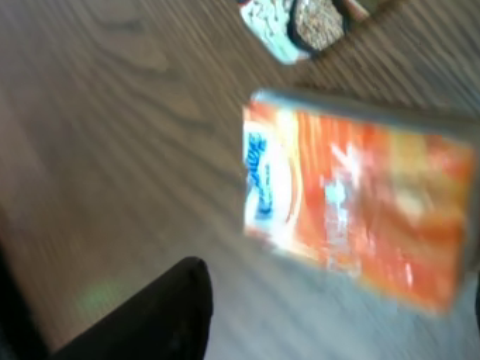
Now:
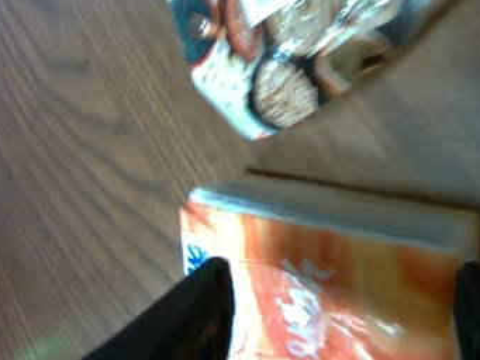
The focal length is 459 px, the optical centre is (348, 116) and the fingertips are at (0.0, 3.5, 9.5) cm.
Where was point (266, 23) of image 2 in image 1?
out of view
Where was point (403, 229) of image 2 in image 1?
[429, 124]
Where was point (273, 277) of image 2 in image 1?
[321, 160]
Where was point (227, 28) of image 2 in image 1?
out of view
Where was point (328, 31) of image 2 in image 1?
out of view
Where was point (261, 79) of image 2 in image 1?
[298, 9]
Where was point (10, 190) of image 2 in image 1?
[72, 144]
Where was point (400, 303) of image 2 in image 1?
[426, 179]
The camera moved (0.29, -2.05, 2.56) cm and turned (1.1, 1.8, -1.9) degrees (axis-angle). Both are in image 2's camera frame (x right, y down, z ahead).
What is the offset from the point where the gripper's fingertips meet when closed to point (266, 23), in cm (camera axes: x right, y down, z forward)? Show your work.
Match in image 1: out of view, so can't triangulate
Depth by eye ≈ 10.2 cm
Right of the camera = (x − centre x) × depth / focal length = (266 − 348) × 10.2 / 459 = -1.8 cm
Down from the camera = (y − centre y) × depth / focal length = (23 − 116) × 10.2 / 459 = -2.1 cm
Offset = (right, down, depth) − fingertips = (-1.8, -2.1, 10.2) − (0.0, 3.5, 9.5) = (-1.8, -5.6, 0.7) cm
Between the fingers? no
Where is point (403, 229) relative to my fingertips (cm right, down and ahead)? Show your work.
Match in image 1: (429, 124)
Lens distortion: small
Without the rotation = (429, 124) rotated by (-1.1, -1.8, 1.9) degrees = (414, 135)
Parallax in y = 135 − 229 = -94 px
Pixels from centre = 135 − 116 = 19 px
Depth = (focal length × move down − pixels from centre × move ahead) / parallax = (459 × (-2.05) − 19 × 2.56) / (-94) = (-940.95 − 48.64) / (-94) = -989.59 / (-94) = 10.5 cm
Right of the camera = (x − centre x) × depth / focal length = (403 − 348) × 10.5 / 459 = 1.3 cm
Down from the camera = (y − centre y) × depth / focal length = (229 − 116) × 10.5 / 459 = 2.6 cm
Offset = (right, down, depth) − fingertips = (1.3, 2.6, 10.5) − (0.0, 3.5, 9.5) = (1.3, -0.9, 1.0) cm
Between the fingers? maybe
